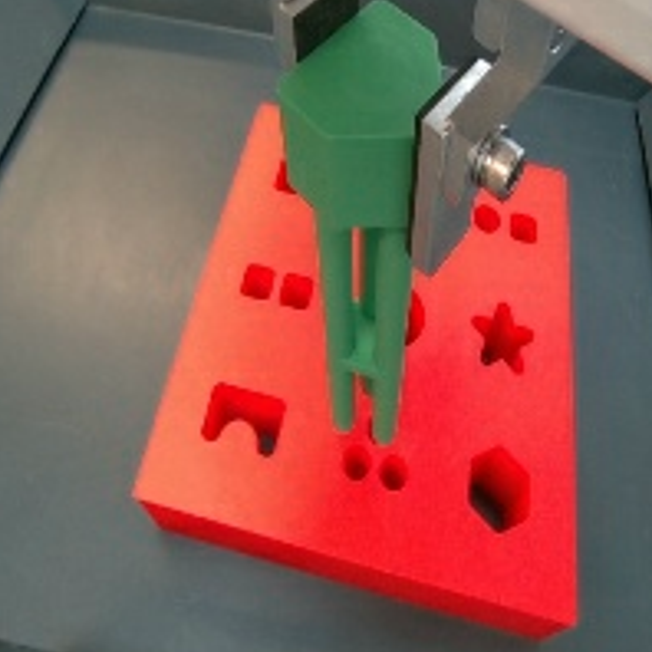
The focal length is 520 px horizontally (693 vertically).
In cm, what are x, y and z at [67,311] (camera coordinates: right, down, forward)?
(-18.3, -0.8, 37.1)

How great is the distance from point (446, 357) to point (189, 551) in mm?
173

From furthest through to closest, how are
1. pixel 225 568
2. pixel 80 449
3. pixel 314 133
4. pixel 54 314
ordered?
pixel 54 314 > pixel 80 449 > pixel 225 568 > pixel 314 133

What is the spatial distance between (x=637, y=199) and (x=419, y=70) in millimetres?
371

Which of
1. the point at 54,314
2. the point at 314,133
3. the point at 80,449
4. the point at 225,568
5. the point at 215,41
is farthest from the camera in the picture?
the point at 215,41

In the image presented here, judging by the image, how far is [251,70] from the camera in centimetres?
46.8

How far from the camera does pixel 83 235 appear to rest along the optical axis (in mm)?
395

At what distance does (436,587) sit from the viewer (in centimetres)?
25.7

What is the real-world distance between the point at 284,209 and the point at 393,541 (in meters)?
0.17

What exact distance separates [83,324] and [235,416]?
12.9 centimetres

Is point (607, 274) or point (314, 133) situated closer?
point (314, 133)

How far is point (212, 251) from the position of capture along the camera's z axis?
329 mm

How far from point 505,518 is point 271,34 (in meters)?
0.38

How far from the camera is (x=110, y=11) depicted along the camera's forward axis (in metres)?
0.50

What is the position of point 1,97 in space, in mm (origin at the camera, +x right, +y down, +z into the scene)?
(-269, -143, 428)

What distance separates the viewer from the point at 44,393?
0.35 metres

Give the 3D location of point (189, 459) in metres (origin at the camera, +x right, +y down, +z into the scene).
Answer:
(-0.072, 0.053, 0.279)

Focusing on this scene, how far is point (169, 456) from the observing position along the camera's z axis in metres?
0.28

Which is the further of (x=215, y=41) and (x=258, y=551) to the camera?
(x=215, y=41)

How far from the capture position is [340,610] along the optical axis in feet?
0.97

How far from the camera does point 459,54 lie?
0.46 m

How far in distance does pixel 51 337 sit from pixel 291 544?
21.3cm

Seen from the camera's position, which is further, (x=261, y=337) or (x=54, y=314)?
(x=54, y=314)
